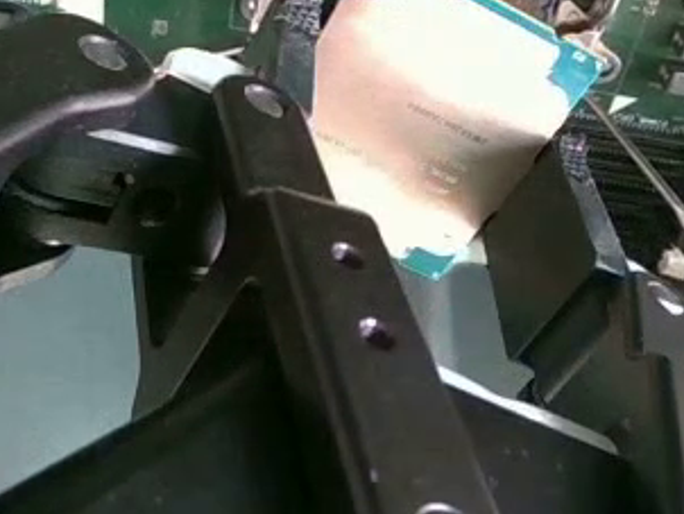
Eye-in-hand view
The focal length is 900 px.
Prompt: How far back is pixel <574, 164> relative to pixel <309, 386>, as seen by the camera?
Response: 72 mm more distance.

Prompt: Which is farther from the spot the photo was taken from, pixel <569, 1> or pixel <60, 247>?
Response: The farther one is pixel <569, 1>.

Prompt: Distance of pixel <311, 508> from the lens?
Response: About 69 mm from the camera.

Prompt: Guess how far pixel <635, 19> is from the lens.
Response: Its depth is about 229 mm.

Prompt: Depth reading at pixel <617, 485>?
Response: About 89 mm.

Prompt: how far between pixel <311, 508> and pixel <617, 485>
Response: About 35 mm, straight-line.

